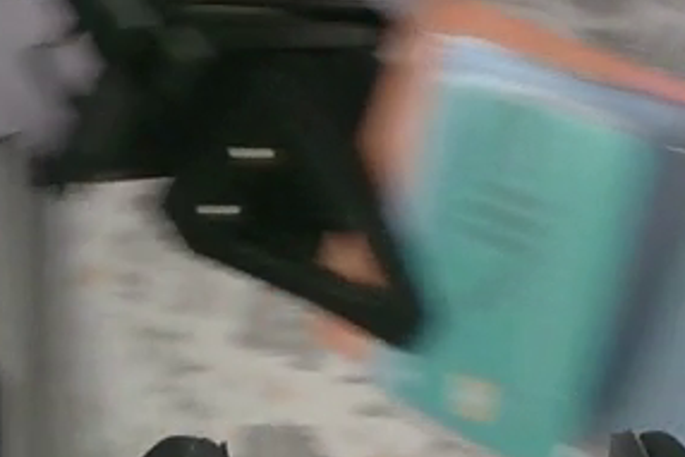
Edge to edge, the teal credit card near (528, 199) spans 5.4 centimeters.
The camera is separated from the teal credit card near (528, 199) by 23.5 centimeters.
